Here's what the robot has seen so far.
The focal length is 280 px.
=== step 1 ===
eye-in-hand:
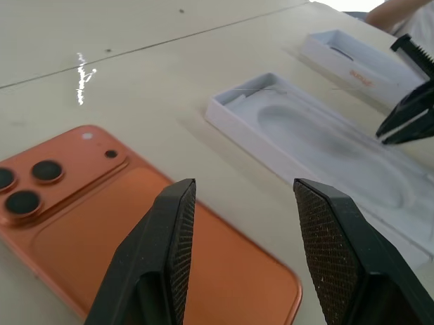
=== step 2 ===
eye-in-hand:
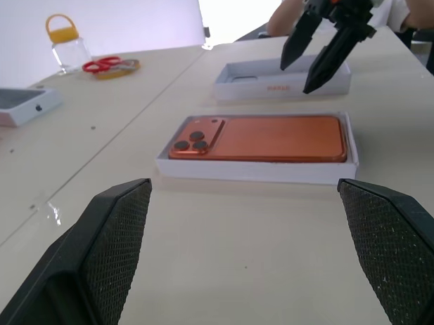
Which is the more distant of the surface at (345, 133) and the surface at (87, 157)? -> The surface at (87, 157)
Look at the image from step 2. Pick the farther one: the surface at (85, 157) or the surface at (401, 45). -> The surface at (401, 45)
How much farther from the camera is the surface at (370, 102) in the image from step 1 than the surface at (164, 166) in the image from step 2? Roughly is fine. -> 7 centimetres
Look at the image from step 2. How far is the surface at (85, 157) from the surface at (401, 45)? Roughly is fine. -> Approx. 53 centimetres
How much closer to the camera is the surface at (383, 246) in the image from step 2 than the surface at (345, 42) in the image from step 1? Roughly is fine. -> 34 centimetres
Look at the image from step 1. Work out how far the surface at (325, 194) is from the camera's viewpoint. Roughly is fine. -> Approx. 8 centimetres
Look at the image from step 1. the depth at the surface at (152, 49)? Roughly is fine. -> Approx. 29 centimetres
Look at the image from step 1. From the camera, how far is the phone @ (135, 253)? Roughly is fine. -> Approx. 6 centimetres
